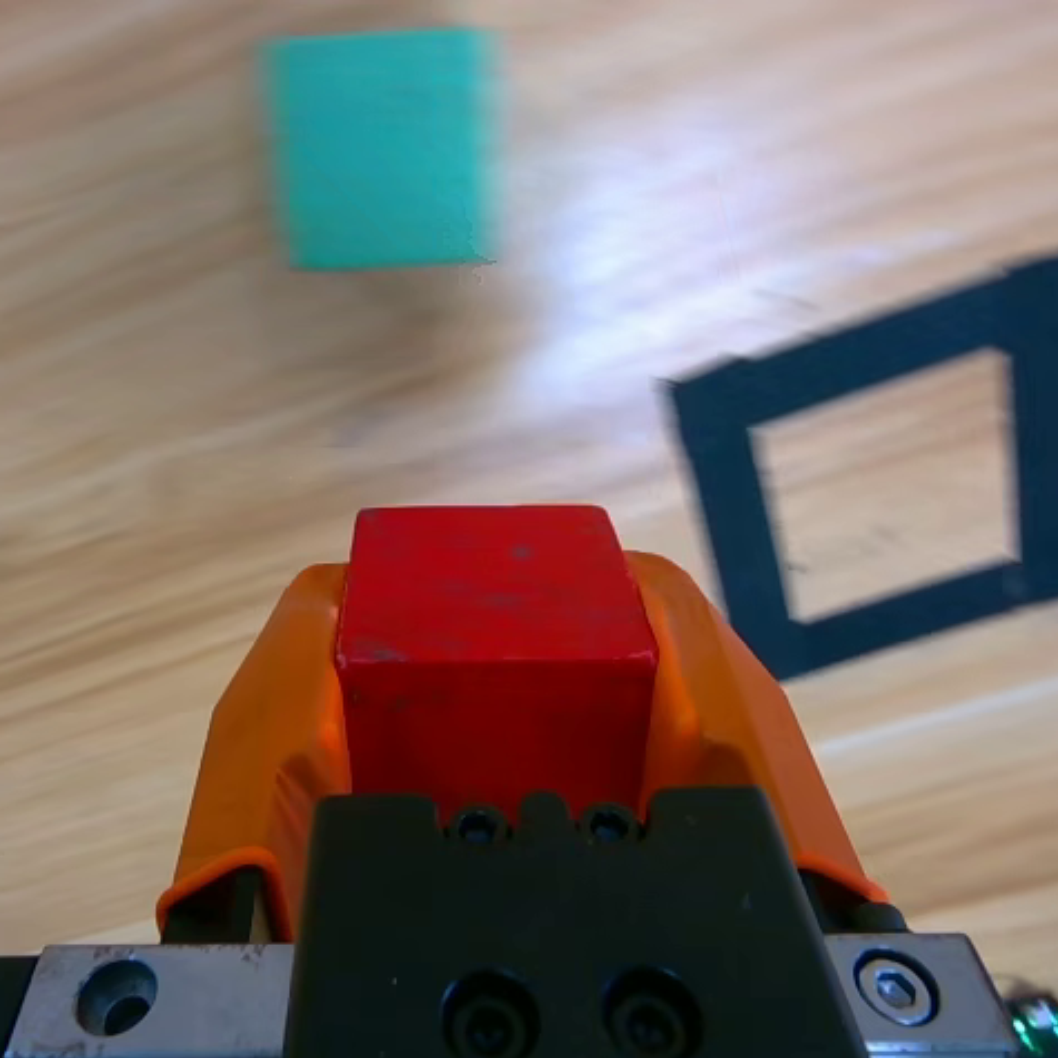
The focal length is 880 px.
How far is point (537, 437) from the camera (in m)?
0.228
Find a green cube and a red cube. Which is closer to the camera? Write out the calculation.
Green cube: at (384, 145), depth ≈ 16.0 cm
Red cube: at (493, 631), depth ≈ 11.3 cm
Comparison: 11.3 < 16.0
Answer: red cube
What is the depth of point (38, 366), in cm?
22.0
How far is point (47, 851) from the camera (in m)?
0.294
